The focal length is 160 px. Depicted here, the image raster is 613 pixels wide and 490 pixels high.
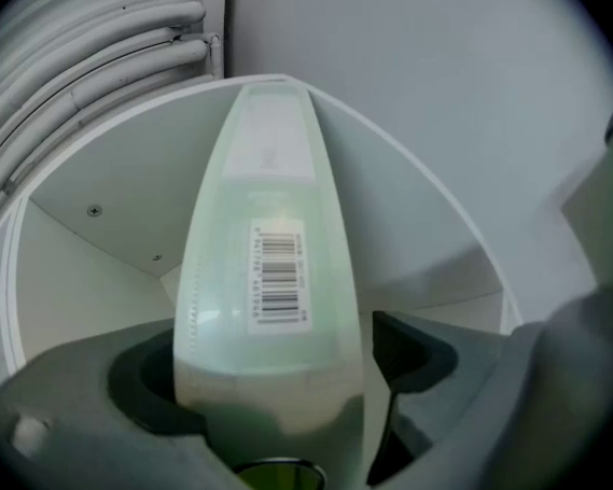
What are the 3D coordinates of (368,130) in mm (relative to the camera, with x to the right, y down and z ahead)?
(55, -97, 118)

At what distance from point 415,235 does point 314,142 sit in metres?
0.125

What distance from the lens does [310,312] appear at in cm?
5.2

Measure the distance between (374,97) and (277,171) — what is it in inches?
18.43

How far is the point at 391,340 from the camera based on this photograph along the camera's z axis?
80 mm

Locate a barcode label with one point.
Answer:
(276,274)

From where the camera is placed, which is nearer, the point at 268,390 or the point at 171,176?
the point at 268,390

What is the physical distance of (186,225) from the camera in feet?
0.613

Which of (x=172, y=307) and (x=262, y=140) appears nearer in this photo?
(x=262, y=140)

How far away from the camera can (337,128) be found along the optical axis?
0.135 m

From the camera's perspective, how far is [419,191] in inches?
4.69

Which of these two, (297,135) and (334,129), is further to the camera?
(334,129)

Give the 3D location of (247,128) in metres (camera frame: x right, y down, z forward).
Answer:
(-0.038, -0.077, 0.089)

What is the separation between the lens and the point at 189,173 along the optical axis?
137 mm

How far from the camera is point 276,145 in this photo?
0.085 meters

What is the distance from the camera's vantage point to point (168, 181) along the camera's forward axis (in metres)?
0.125

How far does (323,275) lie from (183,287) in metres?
0.054

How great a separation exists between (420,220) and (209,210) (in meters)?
0.162
